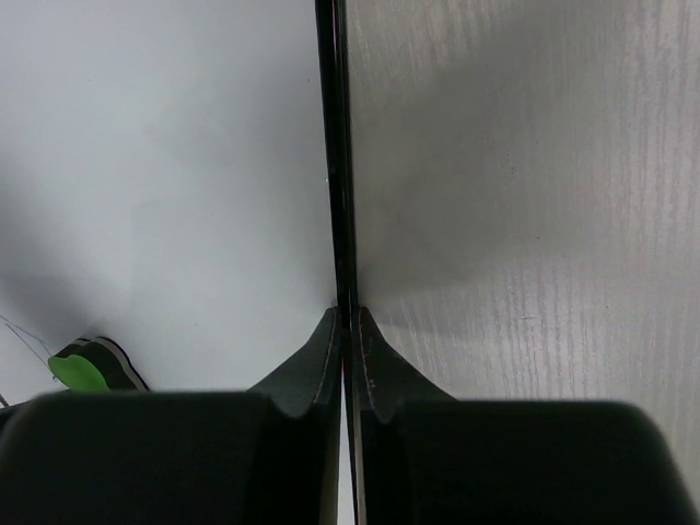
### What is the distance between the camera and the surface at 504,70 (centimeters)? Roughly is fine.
10 cm or so.

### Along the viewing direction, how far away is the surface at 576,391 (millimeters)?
It's roughly 137 mm from the lens.

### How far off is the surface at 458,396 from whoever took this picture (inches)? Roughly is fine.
Roughly 6 in from the viewpoint.

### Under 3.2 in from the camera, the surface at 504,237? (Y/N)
N

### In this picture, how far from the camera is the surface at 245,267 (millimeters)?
I'd say 157 mm.

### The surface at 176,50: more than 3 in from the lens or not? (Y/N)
Y

